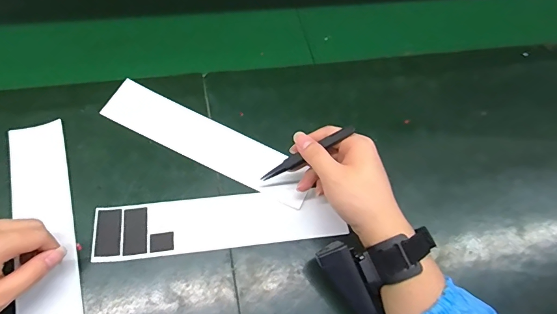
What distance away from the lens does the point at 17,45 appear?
0.483 meters

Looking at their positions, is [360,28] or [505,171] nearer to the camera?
[505,171]

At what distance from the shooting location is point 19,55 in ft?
1.578

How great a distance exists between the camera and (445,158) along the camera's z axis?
464mm

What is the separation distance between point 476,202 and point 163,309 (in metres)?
0.371

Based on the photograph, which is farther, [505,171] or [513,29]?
[513,29]

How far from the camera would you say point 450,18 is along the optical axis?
586 millimetres

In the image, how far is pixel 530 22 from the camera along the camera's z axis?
1.996ft

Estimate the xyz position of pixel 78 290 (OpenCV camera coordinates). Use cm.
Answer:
(-19.3, 12.8, 34.9)

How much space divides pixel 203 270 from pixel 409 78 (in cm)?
37.1

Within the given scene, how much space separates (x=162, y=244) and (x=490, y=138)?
0.428 meters

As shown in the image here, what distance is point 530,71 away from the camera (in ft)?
1.800

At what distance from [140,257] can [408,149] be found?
1.108ft

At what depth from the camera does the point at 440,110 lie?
0.498 metres

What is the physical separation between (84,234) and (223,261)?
145mm

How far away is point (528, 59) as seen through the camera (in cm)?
56.1

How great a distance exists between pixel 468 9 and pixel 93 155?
1.987 ft

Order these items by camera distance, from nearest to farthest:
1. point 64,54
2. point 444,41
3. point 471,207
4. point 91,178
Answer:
point 91,178
point 471,207
point 64,54
point 444,41

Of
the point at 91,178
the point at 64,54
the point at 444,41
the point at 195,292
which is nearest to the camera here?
the point at 195,292

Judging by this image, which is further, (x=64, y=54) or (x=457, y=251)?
(x=64, y=54)

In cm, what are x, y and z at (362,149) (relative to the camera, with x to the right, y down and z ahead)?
(8.0, -0.8, 35.1)

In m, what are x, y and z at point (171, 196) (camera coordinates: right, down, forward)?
(-0.120, 0.043, 0.405)

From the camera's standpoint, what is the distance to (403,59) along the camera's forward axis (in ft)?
1.741
